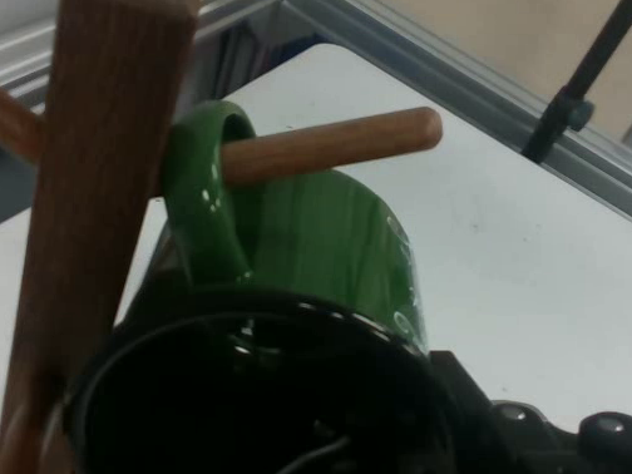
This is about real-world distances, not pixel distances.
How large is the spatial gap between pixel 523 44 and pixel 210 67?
0.446m

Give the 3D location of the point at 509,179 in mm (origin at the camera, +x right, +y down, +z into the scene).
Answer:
(185, -55, 734)

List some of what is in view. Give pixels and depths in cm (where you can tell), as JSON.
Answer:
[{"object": "upright post", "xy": [102, 167]}, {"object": "peg", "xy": [334, 142], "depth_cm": 13.8}, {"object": "green mug", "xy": [272, 444]}]

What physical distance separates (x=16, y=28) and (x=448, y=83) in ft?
1.701

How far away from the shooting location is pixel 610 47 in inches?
29.44

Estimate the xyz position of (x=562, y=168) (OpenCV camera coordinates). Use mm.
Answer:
(297, -82, 931)

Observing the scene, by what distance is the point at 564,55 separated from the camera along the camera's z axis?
95.7 centimetres

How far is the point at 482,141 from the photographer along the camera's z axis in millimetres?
769

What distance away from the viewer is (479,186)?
711 mm

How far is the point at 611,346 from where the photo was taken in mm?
609

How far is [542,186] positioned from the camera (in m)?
0.745

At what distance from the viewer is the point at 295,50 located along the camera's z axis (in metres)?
1.063

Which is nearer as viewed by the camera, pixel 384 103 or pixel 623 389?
pixel 623 389

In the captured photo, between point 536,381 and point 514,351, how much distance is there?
0.089 ft

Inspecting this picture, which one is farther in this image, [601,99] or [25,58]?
[601,99]

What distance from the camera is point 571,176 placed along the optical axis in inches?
36.57

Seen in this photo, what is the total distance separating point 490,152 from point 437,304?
236mm
